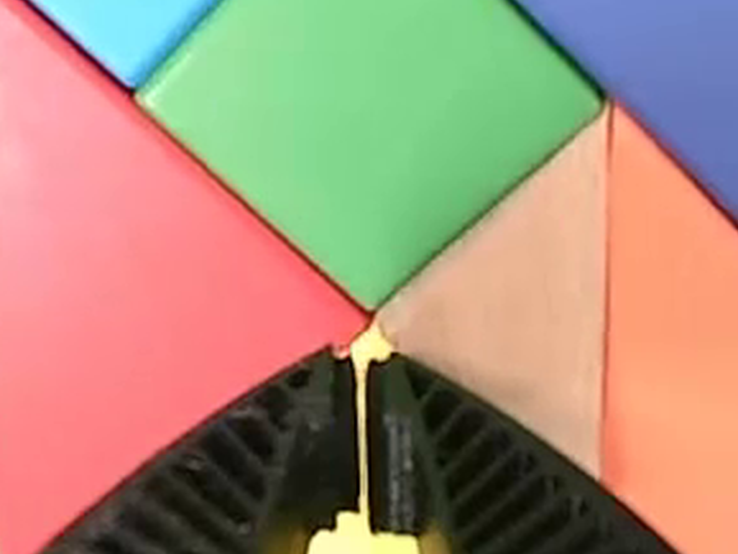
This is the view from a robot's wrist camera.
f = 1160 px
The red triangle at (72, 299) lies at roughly 0.140 m from the camera.
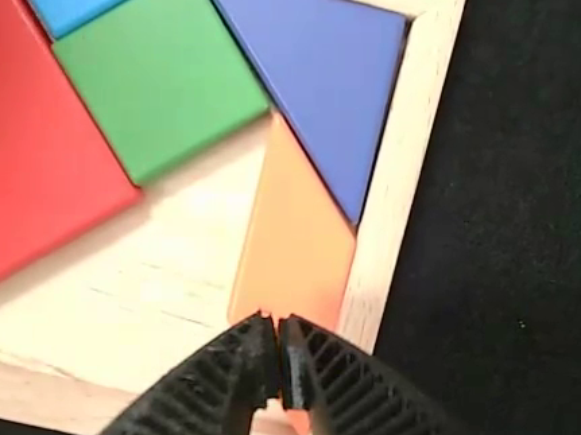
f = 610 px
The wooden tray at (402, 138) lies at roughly 0.144 m from the camera.
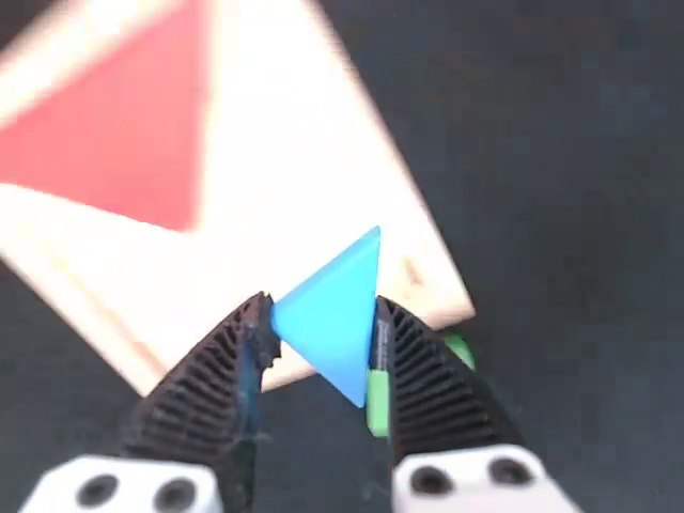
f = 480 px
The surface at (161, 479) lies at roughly 0.074 m from the camera.
